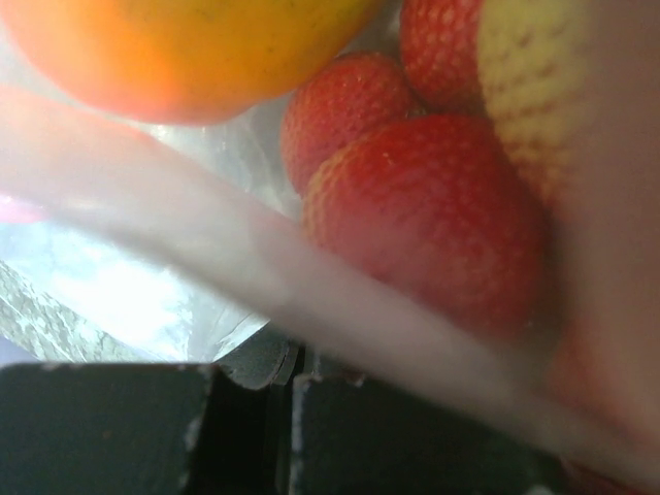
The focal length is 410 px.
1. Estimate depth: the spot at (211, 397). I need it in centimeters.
3.7 centimeters from the camera.
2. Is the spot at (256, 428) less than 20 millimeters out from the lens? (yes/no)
no
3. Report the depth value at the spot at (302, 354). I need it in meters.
Roughly 0.087 meters.
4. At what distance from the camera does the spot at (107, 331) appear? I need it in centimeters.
The spot at (107, 331) sits about 22.5 centimeters away.
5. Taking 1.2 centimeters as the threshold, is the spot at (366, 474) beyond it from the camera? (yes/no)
yes
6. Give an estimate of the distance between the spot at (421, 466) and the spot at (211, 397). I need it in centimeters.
Roughly 1.9 centimeters in a straight line.
